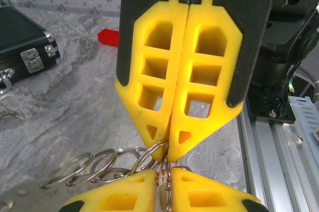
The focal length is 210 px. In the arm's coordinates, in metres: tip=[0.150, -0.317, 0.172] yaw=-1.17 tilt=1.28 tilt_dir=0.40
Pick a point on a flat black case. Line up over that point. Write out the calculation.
Flat black case: pixel (13, 38)
Where the gripper would land: (161, 179)
Gap right in the image ~ -0.255 m
Gap up in the image ~ 0.286 m
Image right, in the arm's axes = (cos(yaw), sin(yaw)) = (cos(-1.17), sin(-1.17)) = (0.390, -0.921)
Image up, in the arm's axes = (-sin(yaw), cos(yaw)) = (0.921, 0.390)
Move = gap right * image right + gap up * image up = -0.255 * (0.390, -0.921) + 0.286 * (0.921, 0.390) = (0.164, 0.346) m
Goal = tip + move = (0.150, -0.317) + (0.164, 0.346) = (0.314, 0.029) m
Length of the move = sqrt(0.164**2 + 0.346**2) = 0.383 m
Lined up to begin with (within 0.02 m)? 0.383 >= 0.02, so no
